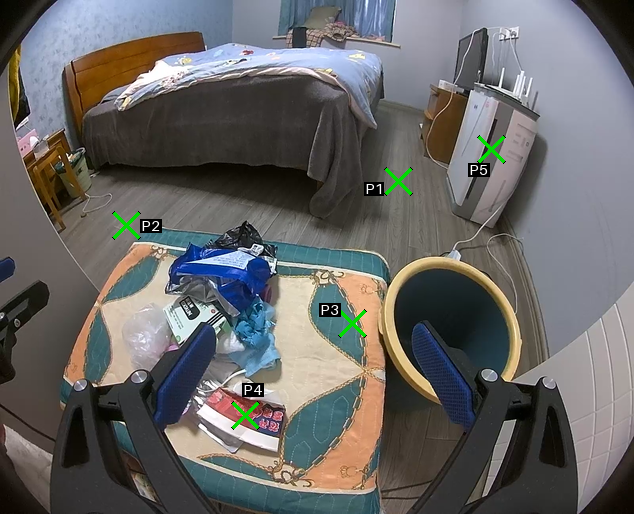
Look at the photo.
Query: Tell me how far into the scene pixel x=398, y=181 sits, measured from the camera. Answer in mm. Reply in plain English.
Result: About 1106 mm.
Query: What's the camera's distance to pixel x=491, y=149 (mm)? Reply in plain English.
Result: That's 693 mm.
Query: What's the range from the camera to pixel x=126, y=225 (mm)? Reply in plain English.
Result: It's roughly 816 mm from the lens.
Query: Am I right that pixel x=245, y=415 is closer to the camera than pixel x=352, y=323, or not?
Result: Yep.
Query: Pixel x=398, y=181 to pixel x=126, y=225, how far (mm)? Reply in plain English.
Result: Looks like 1277 mm.
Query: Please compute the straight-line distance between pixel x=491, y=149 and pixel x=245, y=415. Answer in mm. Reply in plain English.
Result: Somewhere around 1082 mm.
